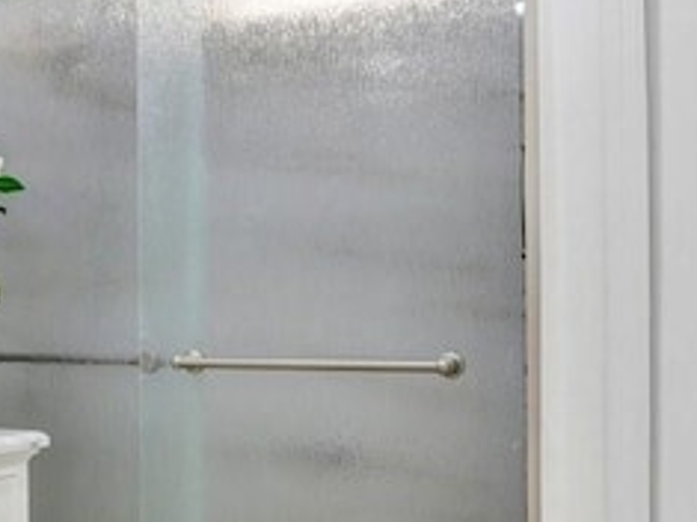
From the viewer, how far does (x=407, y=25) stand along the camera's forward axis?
5.82ft

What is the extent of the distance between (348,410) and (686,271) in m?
0.67

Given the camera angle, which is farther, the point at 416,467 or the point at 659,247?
the point at 416,467

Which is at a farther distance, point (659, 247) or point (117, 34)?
point (117, 34)

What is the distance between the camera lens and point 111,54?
2.00 m

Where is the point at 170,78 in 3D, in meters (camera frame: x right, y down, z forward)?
(-0.36, -0.36, 1.93)

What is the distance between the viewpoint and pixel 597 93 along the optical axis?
145 centimetres

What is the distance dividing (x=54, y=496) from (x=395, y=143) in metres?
1.02

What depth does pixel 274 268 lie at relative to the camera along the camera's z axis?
1830 mm

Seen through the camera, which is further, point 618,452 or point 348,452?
point 348,452

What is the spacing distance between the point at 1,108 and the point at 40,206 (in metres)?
0.25

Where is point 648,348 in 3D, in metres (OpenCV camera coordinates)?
(0.40, 0.12, 1.38)

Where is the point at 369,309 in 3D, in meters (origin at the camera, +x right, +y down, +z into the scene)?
(0.03, 0.09, 1.76)

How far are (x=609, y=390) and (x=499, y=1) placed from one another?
27.3 inches

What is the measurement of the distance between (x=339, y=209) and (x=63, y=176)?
63cm

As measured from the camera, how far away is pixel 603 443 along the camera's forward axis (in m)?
1.44

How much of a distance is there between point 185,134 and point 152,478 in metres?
0.69

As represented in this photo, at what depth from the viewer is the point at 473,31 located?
1.73 meters

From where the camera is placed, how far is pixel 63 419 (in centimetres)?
198

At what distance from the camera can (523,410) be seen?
5.44ft

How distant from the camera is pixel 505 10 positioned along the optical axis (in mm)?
1703
